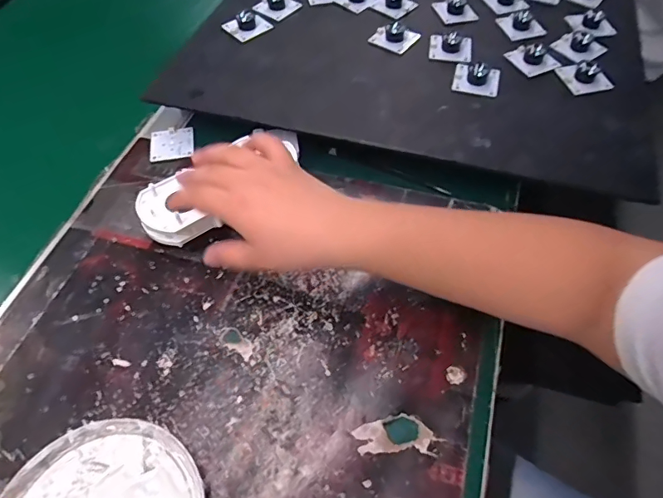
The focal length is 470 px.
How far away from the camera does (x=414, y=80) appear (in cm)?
47.7

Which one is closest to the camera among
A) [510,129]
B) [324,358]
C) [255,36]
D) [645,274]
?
[645,274]

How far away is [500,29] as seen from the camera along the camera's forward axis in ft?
1.74

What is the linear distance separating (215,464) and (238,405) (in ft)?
0.13

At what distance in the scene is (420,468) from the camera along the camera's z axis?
31.2cm

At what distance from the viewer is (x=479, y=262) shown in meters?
0.32

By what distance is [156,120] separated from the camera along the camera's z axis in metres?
0.51

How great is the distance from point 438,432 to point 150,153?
0.37m

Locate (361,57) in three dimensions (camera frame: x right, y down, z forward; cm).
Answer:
(3.2, -20.4, 49.0)

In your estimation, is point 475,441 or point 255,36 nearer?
point 475,441

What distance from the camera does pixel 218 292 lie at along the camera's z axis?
1.276ft

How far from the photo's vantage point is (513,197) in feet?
1.38

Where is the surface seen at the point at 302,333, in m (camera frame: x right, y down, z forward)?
(-0.022, 0.065, 0.364)

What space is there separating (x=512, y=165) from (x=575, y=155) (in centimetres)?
5.9

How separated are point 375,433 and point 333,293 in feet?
0.37

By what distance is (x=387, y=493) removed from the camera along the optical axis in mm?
306

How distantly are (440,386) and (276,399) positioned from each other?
11.9 centimetres

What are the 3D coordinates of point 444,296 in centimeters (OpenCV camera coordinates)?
(7.9, 3.3, 32.8)

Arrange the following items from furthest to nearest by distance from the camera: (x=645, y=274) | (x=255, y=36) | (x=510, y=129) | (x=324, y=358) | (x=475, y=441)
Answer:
(x=255, y=36) → (x=510, y=129) → (x=324, y=358) → (x=475, y=441) → (x=645, y=274)

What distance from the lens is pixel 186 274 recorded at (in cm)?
40.1

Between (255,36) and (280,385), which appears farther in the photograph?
(255,36)

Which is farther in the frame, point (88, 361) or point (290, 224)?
point (88, 361)

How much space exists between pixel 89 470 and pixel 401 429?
20.8 cm
